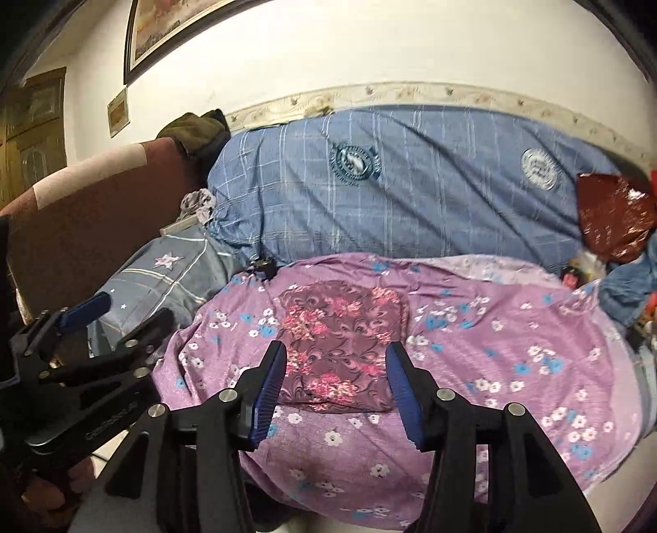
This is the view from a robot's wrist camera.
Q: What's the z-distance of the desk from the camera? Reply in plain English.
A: I'd need a view that shows the desk, and this one doesn't.
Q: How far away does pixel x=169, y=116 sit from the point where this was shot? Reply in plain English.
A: Pixel x=169, y=116 has a depth from the camera of 91.3 cm.
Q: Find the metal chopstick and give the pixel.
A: I can't see the metal chopstick here.
